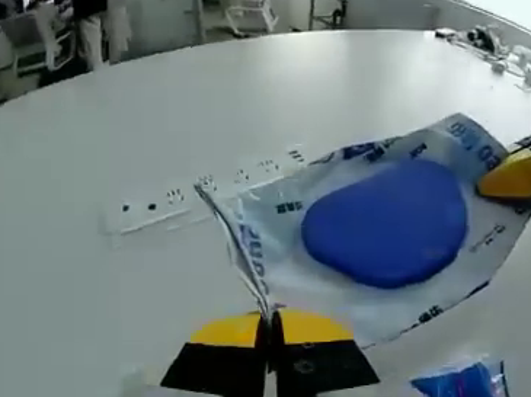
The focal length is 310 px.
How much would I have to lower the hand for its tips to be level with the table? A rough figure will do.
Approximately 0.13 m
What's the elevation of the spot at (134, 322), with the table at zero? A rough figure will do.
Approximately 0.00 m
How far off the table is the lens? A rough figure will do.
Approximately 0.25 m
